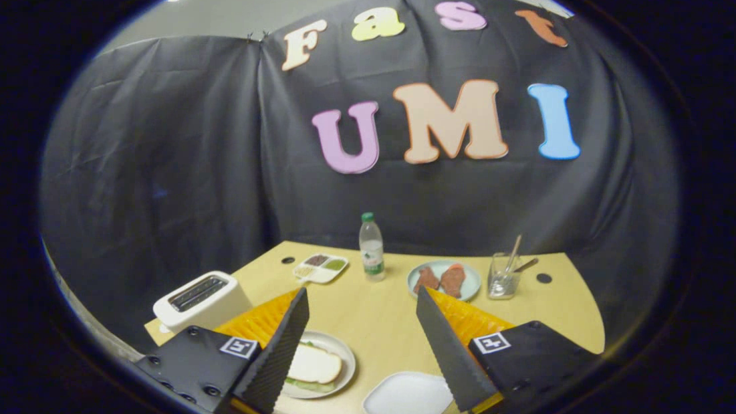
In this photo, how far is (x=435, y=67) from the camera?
0.54m

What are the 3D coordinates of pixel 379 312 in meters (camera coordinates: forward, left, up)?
(0.477, -0.028, -0.295)

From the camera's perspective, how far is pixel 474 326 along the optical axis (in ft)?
0.28

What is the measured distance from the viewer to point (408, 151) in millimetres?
693

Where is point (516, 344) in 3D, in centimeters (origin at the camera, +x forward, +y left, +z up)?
(5.5, -6.1, -6.4)

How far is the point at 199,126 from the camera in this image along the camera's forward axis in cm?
69.6

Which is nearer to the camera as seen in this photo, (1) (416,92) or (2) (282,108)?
(1) (416,92)

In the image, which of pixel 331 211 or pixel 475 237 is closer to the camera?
pixel 475 237

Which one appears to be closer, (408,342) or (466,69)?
(408,342)

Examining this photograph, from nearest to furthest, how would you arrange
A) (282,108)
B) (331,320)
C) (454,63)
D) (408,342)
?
(408,342), (331,320), (454,63), (282,108)

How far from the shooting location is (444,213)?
0.72 meters

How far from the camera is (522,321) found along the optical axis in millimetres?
344

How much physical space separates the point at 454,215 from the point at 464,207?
4.8 centimetres

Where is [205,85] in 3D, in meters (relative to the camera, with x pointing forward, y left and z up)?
(0.659, 0.773, 0.669)

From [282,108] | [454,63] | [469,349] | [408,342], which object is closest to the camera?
[469,349]

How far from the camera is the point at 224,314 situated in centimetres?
31.2

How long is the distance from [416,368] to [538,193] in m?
0.66

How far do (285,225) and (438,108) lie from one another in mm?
873

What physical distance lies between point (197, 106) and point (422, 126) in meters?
0.97

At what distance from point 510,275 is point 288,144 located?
97.3 cm

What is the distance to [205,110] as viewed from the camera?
0.70 meters

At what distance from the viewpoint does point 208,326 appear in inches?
10.50

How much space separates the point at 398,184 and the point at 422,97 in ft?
1.15
